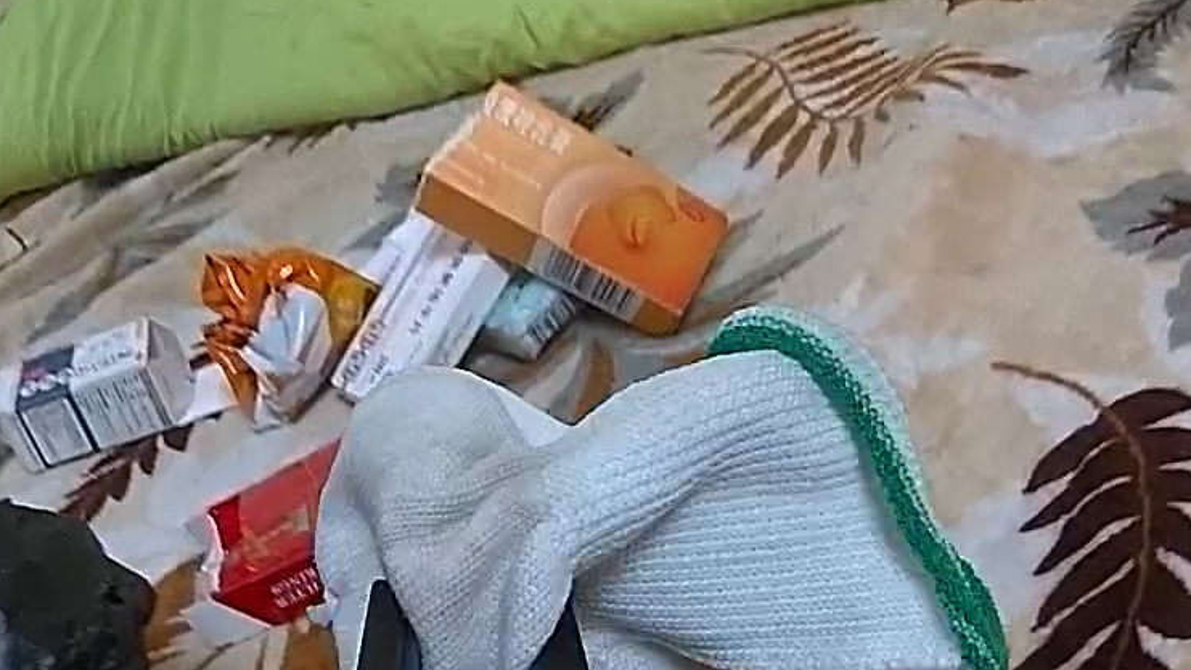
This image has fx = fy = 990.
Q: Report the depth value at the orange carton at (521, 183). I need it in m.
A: 0.340 m.
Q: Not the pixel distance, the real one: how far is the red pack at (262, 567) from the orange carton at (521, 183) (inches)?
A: 6.2 in.
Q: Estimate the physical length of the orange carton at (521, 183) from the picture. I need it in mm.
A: 100 mm.
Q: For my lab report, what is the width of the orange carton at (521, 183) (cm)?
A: 5.5 cm.
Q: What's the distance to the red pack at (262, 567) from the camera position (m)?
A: 0.302 m.
